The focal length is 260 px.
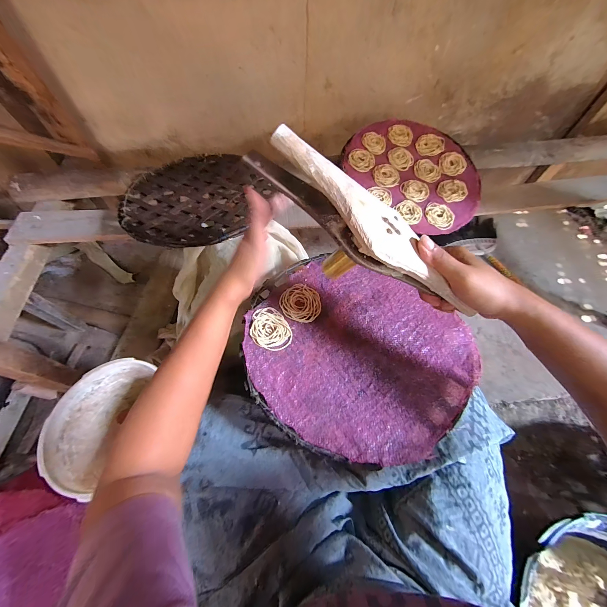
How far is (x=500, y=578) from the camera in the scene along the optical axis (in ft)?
1.16

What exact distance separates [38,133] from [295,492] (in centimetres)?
118.4

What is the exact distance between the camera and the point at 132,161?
0.91 m

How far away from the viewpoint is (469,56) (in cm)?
72.8

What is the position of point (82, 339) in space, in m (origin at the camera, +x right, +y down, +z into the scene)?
(-0.692, 0.112, 0.802)

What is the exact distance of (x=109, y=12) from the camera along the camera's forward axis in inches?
25.86

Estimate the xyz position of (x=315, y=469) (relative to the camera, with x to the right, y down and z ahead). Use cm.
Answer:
(2.0, 26.4, 40.6)

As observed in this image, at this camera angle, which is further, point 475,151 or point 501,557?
point 475,151

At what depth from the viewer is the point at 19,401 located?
69.5cm

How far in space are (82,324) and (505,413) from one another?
132.7 cm

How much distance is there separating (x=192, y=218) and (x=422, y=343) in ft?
1.64

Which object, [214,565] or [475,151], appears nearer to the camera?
[214,565]

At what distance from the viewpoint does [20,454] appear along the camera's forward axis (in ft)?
2.21

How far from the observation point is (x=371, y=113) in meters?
0.85

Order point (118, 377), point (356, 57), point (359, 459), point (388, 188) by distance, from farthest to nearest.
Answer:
point (356, 57), point (388, 188), point (118, 377), point (359, 459)

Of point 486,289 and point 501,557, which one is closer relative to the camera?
point 486,289

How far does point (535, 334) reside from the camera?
0.890 ft

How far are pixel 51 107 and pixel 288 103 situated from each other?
63.4 cm

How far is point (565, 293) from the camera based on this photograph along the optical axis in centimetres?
93.6

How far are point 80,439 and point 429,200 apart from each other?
0.94 metres

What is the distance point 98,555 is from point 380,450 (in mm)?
294

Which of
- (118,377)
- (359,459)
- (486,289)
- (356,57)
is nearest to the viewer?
(486,289)

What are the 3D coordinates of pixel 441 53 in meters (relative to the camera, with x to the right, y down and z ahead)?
(0.388, -0.702, 0.720)
